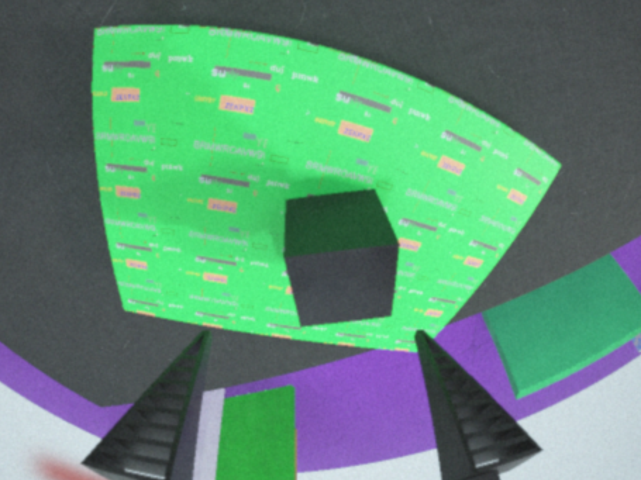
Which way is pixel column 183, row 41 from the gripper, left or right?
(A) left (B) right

(A) left

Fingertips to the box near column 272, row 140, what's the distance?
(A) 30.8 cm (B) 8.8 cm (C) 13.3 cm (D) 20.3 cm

(B) 8.8 cm

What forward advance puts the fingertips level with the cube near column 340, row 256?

1.8 cm

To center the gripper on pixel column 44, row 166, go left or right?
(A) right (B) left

(B) left

